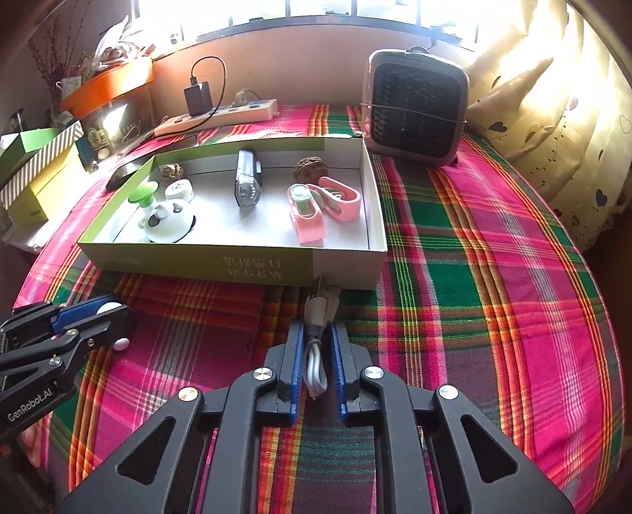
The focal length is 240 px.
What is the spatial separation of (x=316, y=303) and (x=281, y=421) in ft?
0.219

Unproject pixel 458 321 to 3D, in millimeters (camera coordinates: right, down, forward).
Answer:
(89, 34, 129)

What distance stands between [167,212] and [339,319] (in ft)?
0.508

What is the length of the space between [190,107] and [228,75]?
0.158 m

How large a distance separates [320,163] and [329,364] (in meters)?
0.161

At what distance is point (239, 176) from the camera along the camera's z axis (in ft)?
0.590

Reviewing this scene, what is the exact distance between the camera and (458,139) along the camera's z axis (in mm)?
207

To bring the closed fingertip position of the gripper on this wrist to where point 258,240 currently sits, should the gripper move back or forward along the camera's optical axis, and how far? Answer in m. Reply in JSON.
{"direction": "forward", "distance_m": 0.044}

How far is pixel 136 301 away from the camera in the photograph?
0.464 feet

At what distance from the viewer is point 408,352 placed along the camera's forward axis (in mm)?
120

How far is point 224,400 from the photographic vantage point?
0.068m

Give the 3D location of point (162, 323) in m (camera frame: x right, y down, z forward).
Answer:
(-0.098, 0.037, 0.132)

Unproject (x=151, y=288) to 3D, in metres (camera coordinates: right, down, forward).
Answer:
(-0.119, 0.016, 0.149)

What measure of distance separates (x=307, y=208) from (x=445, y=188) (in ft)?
0.509

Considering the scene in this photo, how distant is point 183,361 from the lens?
0.117 meters

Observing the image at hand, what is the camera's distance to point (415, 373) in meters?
0.112

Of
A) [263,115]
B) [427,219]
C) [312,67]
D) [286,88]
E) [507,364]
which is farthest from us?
[286,88]

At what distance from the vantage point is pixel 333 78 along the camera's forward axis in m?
0.410

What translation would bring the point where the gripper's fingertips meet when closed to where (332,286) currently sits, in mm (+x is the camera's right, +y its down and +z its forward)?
(9, -25, 10)

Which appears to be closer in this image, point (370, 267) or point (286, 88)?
point (370, 267)

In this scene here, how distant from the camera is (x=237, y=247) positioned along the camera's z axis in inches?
4.78

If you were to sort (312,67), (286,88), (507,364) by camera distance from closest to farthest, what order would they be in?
(507,364)
(312,67)
(286,88)

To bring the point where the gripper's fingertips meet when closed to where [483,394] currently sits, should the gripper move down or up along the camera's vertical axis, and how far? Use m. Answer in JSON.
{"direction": "down", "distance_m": 0.036}

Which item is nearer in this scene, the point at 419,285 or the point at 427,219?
the point at 419,285

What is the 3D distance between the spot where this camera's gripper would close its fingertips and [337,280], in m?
0.032

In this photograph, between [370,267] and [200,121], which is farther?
[200,121]

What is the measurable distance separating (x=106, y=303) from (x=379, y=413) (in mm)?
169
